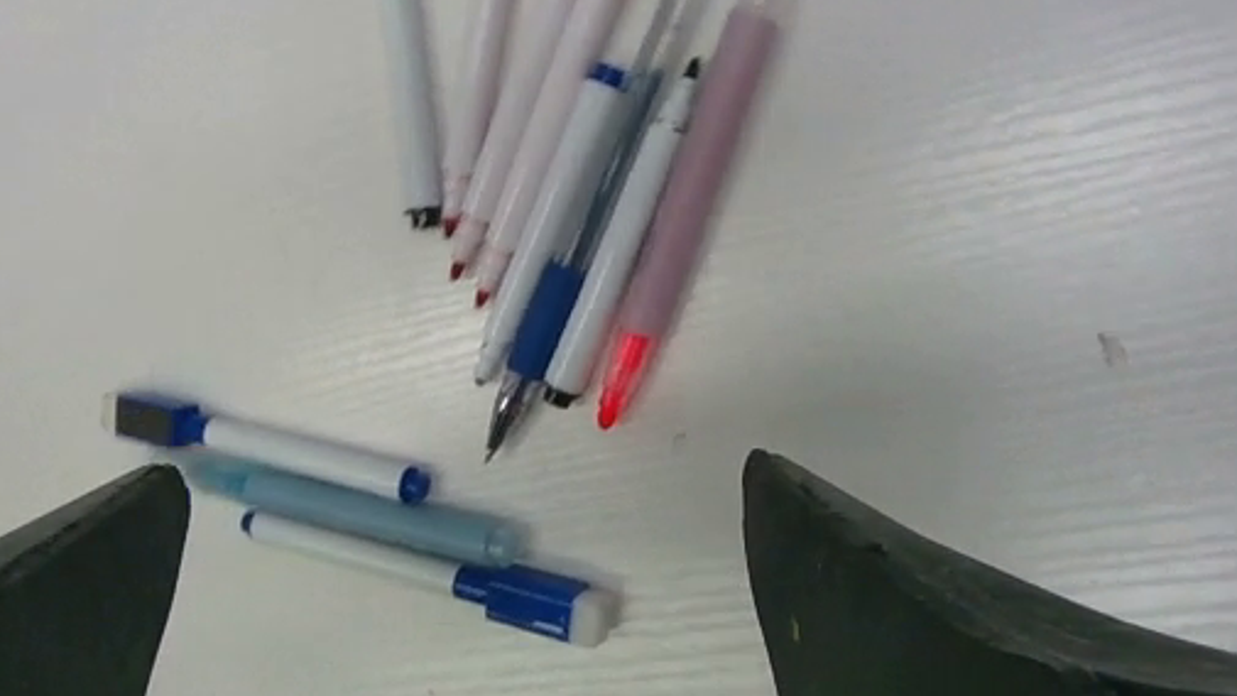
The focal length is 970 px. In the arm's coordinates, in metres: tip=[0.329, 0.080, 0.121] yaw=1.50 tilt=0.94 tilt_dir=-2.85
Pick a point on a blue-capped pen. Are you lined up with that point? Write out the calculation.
Blue-capped pen: pixel (557, 606)
Where the gripper would land if it went straight down: (645, 427)
Gap right in the image ≈ -0.021 m
Gap up in the image ≈ -0.044 m
Image right, in the arm's axes = (cos(yaw), sin(yaw)) = (cos(1.50), sin(1.50)) = (0.071, 0.997)
Image up, in the arm's axes = (-sin(yaw), cos(yaw)) = (-0.997, 0.071)
Move = gap right · image right + gap up · image up = -0.021 · (0.071, 0.997) + (-0.044) · (-0.997, 0.071) = (0.042, -0.024) m
Goal = tip + move = (0.329, 0.080) + (0.042, -0.024) = (0.371, 0.056) m
Length of the move = √(0.042² + (-0.024)²) = 0.048 m
Lined up (within 0.02 m)? 0.048 ≥ 0.02, so no
